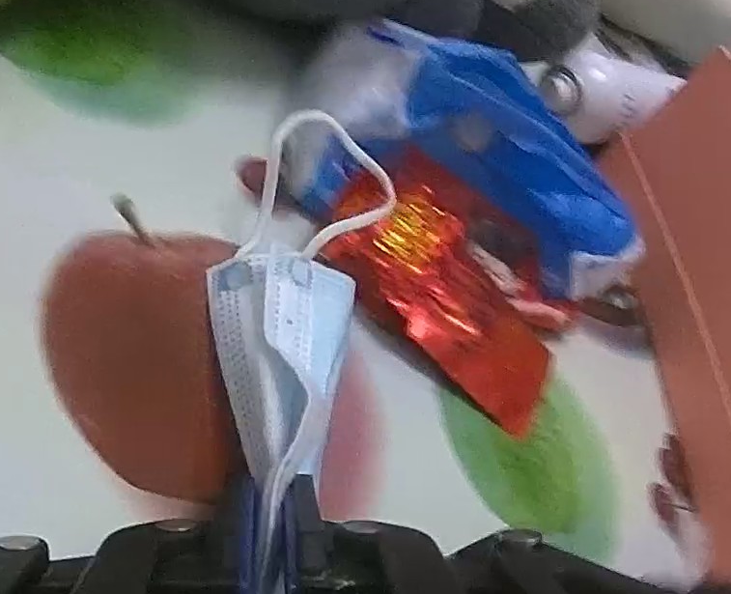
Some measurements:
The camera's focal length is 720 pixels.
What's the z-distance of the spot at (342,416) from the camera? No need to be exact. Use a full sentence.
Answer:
From the look of it, the spot at (342,416) is 21 cm from the camera.
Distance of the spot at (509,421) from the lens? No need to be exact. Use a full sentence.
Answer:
The scene depth at the spot at (509,421) is 25 cm.
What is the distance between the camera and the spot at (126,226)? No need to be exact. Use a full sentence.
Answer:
From the lens, the spot at (126,226) is about 20 cm away.
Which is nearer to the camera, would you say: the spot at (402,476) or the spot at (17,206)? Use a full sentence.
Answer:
The spot at (402,476) and the spot at (17,206) differ in depth, and the closer of them is the spot at (17,206).
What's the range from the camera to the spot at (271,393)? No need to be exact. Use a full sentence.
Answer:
From the look of it, the spot at (271,393) is 16 cm from the camera.
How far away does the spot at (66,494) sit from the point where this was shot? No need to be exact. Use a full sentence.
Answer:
The camera sees the spot at (66,494) at a depth of 14 cm.
